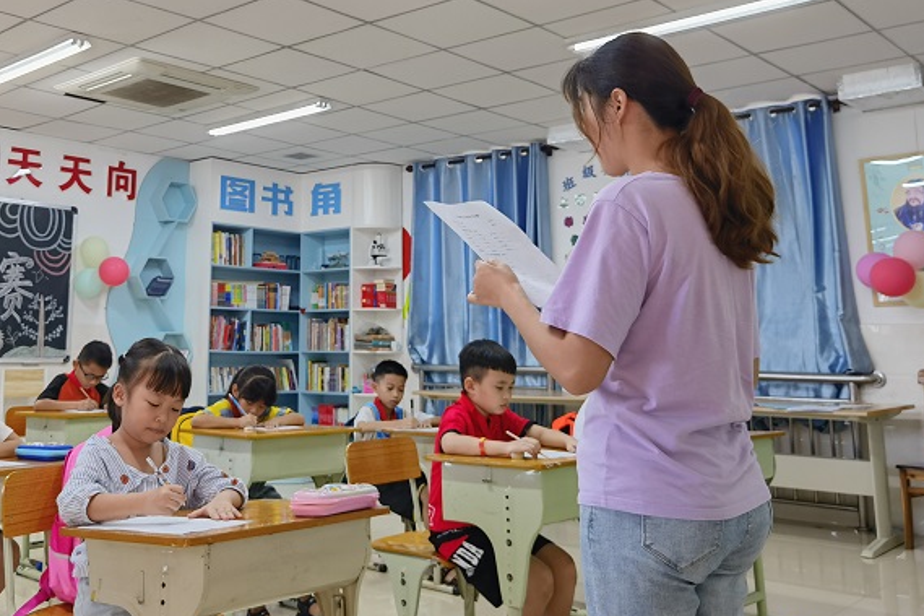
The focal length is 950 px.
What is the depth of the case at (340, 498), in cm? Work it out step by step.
Opposite edges: (290, 507), (378, 492)
Real size ≈ 22.3 cm
Size in pixels = √((378 − 290)² + (507 − 492)²) = 89 px
Distance = focal length × real size ÷ size in pixels = 950 × 22.3 ÷ 89 = 238.0 cm
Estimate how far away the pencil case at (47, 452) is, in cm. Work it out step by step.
Opposite edges: (15, 451), (69, 454)
Real size ≈ 18.0 cm
Size in pixels = √((69 − 15)² + (454 − 451)²) = 54 px
Distance = focal length × real size ÷ size in pixels = 950 × 18.0 ÷ 54 = 316.7 cm
